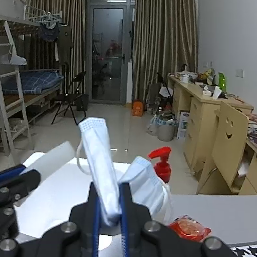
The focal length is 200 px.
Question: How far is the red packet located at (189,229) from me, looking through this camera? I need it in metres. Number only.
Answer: 0.34

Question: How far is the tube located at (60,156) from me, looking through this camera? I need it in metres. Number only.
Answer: 0.20

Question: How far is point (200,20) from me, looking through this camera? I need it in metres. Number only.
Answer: 3.05

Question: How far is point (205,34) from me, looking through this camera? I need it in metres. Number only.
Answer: 2.93

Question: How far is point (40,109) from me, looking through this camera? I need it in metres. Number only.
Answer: 2.95

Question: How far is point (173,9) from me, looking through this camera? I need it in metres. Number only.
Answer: 3.14

